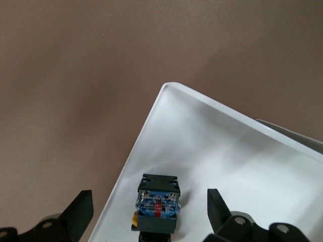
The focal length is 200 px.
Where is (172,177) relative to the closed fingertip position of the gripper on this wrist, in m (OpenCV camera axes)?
(0.020, -0.008, 0.015)

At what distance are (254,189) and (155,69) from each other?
0.688 ft

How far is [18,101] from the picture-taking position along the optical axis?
31.0 centimetres

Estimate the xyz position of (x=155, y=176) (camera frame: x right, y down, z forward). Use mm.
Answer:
(-7, 50, 177)

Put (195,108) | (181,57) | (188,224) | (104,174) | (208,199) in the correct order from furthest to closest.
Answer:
1. (104,174)
2. (181,57)
3. (188,224)
4. (195,108)
5. (208,199)

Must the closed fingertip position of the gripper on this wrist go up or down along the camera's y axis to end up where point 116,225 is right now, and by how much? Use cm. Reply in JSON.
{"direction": "down", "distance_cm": 4.5}

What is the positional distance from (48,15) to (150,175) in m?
0.278

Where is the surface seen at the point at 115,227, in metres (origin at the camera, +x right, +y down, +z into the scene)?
(-0.048, 0.106, 0.194)

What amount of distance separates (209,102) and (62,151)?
28.9 cm

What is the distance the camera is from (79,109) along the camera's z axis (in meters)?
0.313

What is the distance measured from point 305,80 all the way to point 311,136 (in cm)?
9.5

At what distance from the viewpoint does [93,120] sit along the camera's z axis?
12.47 inches

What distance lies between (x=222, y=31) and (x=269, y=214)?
24.7 centimetres

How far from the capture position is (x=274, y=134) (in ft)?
0.388

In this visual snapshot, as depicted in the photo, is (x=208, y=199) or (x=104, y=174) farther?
(x=104, y=174)

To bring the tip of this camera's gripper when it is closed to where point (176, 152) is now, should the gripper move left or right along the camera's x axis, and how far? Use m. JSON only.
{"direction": "right", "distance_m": 0.023}

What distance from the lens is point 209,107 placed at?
16.1cm

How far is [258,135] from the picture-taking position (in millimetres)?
165

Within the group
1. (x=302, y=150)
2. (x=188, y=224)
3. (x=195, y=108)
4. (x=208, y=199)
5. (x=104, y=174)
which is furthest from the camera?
(x=104, y=174)

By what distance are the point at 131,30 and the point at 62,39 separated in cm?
10.4

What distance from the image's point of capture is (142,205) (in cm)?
15.7

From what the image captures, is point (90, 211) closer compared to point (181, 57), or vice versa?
point (90, 211)

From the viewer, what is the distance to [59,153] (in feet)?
1.078

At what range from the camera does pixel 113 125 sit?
319 mm

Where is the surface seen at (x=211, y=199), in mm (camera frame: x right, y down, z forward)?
(33, 54, 134)

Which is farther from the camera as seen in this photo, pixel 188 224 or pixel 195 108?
pixel 188 224

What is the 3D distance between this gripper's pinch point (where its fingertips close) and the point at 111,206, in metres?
0.052
